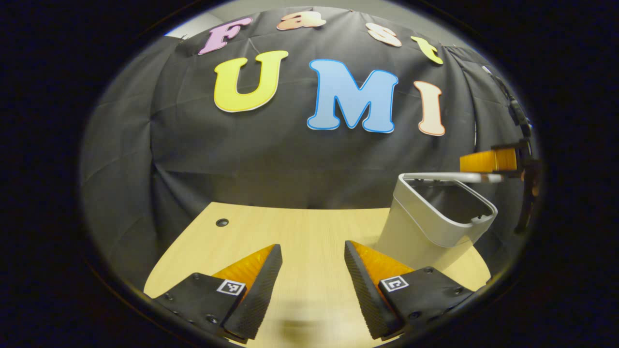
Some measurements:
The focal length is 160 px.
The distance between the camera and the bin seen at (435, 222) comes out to 21 centimetres.
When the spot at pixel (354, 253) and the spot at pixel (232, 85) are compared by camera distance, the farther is the spot at pixel (232, 85).
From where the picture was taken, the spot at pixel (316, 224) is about 74 centimetres away.
